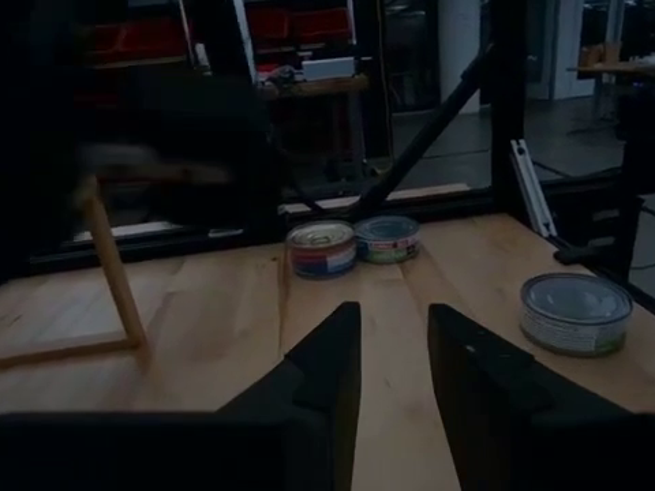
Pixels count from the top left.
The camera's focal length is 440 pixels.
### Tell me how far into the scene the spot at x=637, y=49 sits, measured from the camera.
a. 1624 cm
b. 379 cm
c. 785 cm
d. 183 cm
b. 379 cm

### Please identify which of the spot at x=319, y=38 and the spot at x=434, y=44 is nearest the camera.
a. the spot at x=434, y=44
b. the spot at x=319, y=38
b. the spot at x=319, y=38

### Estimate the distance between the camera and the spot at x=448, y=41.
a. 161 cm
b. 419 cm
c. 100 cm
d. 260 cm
b. 419 cm

